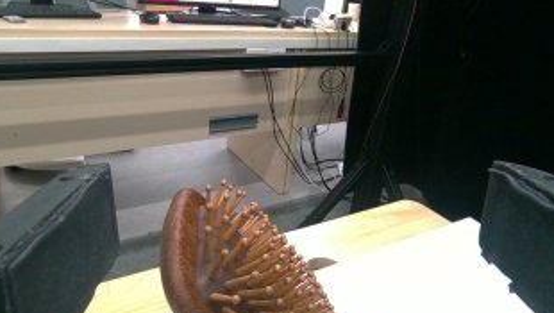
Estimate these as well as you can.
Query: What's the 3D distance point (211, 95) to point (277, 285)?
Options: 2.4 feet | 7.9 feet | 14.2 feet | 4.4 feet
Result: 4.4 feet
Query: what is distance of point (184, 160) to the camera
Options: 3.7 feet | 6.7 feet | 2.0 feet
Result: 6.7 feet
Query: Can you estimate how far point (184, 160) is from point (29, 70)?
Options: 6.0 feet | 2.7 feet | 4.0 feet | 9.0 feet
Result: 4.0 feet
